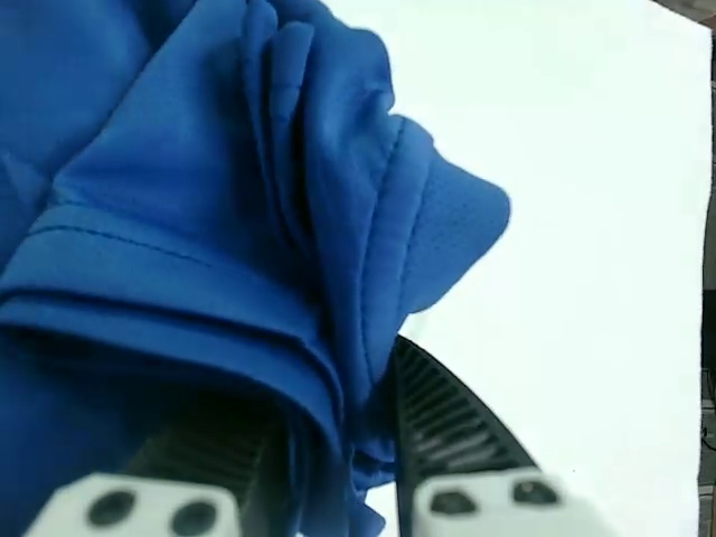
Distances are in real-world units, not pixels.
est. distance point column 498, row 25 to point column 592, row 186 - 11.1 cm.
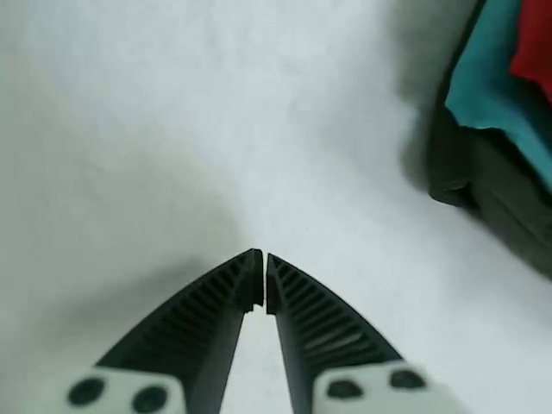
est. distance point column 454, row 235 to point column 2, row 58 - 18.1 cm.
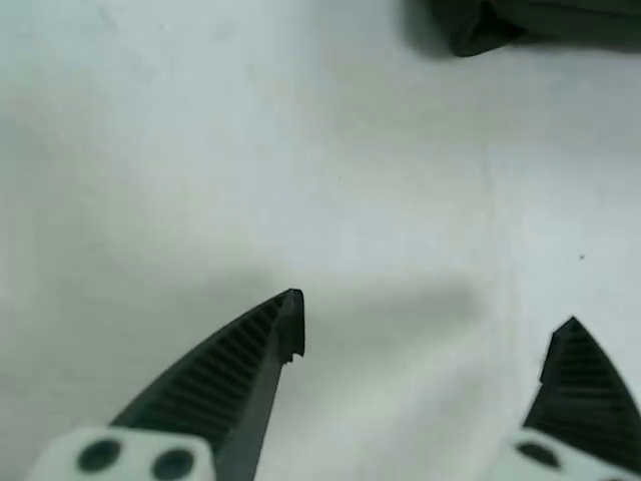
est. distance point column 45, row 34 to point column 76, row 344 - 10.0 cm.
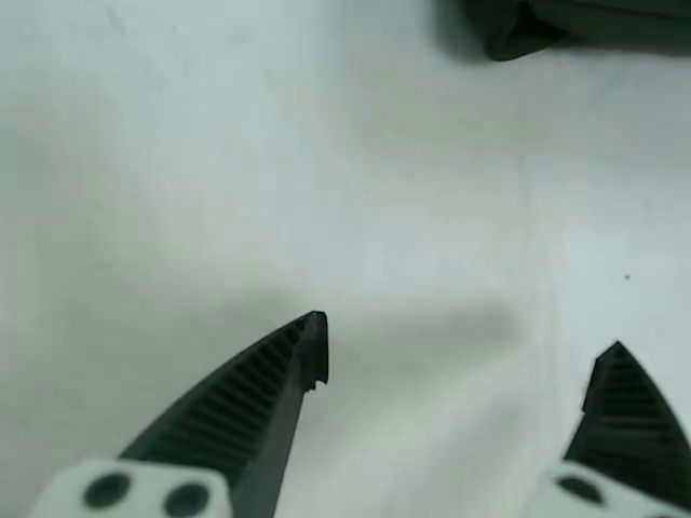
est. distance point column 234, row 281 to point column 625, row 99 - 13.2 cm.
